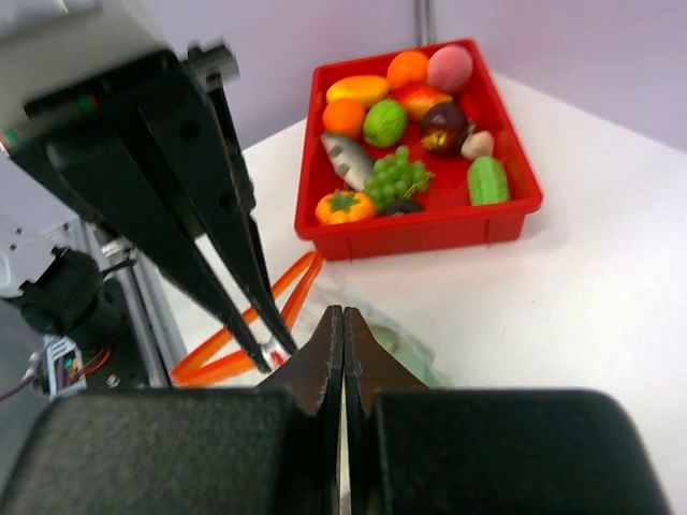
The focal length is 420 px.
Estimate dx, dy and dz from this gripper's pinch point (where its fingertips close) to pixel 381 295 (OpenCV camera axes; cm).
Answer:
(4.4, 2.2, 37.3)

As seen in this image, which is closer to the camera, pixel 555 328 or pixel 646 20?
pixel 555 328

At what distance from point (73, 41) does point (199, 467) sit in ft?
0.466

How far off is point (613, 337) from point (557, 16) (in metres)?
0.494

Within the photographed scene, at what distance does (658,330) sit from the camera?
42.9 centimetres

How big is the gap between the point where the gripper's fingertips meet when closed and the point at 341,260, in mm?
420

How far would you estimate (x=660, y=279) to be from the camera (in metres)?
0.465

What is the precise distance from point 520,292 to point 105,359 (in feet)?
1.687

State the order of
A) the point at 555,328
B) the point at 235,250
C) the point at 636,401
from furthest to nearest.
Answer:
the point at 555,328
the point at 636,401
the point at 235,250

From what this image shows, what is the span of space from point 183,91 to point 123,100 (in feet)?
0.060

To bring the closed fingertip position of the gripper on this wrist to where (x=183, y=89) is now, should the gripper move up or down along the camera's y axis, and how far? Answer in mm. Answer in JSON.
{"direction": "up", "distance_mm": 76}

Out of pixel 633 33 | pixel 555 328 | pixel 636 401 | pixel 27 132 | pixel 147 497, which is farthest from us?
pixel 633 33

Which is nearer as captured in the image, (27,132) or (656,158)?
(27,132)

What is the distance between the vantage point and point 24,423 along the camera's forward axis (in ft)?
1.656

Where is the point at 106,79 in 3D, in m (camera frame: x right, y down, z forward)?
(-0.078, -0.059, 0.135)

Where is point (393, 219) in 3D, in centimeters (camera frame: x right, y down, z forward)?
(5.3, -5.0, 49.3)

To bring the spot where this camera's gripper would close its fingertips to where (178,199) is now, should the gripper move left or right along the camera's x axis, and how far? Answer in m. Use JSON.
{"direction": "left", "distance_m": 0.064}

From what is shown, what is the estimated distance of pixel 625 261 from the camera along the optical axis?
48.7 cm

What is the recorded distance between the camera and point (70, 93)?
0.132m

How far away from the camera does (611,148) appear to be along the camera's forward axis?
1.995 feet

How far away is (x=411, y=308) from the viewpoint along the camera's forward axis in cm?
50.3

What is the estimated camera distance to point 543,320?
0.461 metres

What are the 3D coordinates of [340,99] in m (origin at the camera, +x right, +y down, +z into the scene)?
(-0.012, -0.273, 0.702)

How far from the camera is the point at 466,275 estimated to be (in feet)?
1.698

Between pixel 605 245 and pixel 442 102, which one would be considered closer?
pixel 605 245

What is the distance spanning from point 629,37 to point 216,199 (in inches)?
25.60

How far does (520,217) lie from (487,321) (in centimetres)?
13.0
